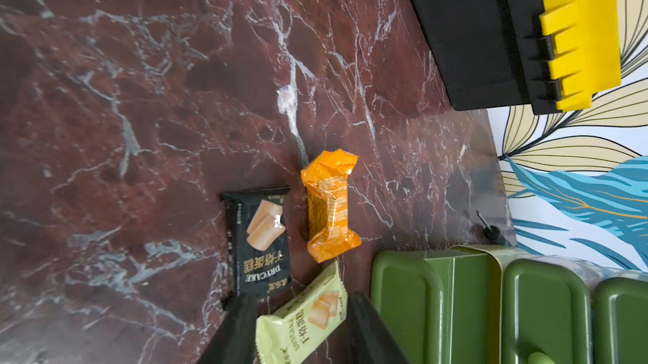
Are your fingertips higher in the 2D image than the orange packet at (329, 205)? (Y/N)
N
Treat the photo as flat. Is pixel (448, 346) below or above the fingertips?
below
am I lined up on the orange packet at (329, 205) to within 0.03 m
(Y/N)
N
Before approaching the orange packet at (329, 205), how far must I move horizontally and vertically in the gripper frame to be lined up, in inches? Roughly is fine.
right 1 in, then down 2 in
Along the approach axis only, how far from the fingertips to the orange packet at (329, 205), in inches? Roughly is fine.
5 in
